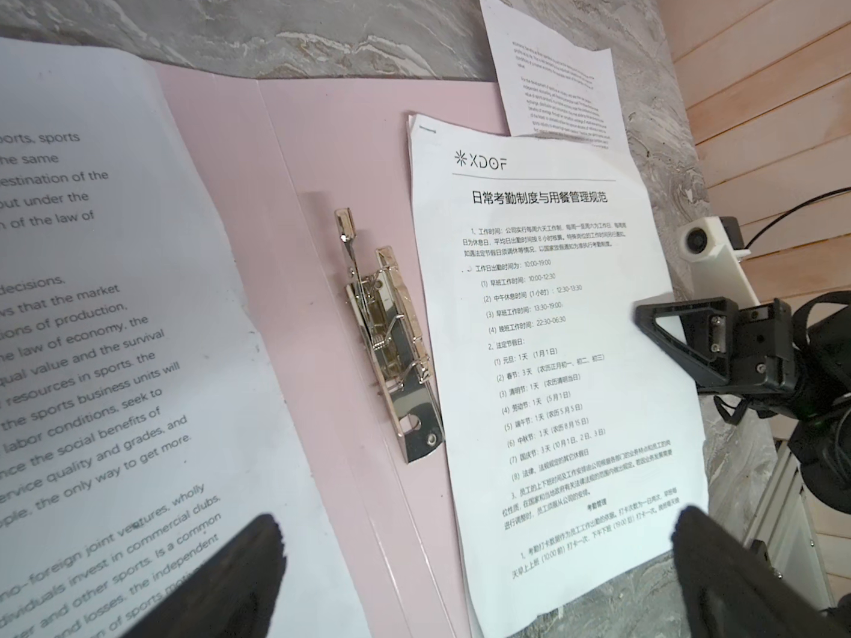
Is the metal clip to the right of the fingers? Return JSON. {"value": false}
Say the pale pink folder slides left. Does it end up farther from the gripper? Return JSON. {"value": true}
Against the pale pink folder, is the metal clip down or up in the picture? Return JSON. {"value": "down"}
